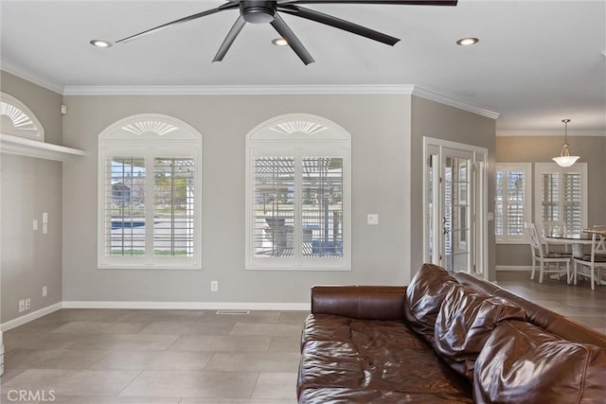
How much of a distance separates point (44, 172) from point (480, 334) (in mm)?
4994

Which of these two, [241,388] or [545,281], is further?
[545,281]

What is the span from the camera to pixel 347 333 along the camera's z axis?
2.71 meters

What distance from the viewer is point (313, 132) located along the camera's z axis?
17.1 ft

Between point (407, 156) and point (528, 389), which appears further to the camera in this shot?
point (407, 156)

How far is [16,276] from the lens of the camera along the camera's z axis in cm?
445

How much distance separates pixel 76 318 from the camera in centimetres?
476

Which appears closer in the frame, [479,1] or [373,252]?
[479,1]

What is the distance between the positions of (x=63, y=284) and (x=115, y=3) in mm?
3742

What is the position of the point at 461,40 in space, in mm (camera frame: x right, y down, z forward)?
(1431, -1460, 3689)

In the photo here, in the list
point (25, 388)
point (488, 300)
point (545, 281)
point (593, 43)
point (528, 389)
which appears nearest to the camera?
point (528, 389)

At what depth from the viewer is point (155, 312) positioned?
198 inches

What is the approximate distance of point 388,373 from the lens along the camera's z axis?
6.81ft

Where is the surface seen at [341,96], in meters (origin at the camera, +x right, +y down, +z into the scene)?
(0.49, -1.33, 5.19)

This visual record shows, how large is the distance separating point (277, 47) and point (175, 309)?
3.39 metres

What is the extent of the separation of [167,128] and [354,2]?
3644mm

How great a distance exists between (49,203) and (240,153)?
238 cm

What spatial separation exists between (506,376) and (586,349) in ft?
0.96

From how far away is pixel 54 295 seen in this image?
16.7 ft

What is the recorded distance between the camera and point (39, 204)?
15.7ft

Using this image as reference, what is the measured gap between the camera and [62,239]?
17.1 ft

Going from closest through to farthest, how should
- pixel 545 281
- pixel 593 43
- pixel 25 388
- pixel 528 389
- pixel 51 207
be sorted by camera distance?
pixel 528 389 → pixel 25 388 → pixel 593 43 → pixel 51 207 → pixel 545 281

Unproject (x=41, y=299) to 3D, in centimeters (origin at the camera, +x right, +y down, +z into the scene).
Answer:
(-311, 116, 485)
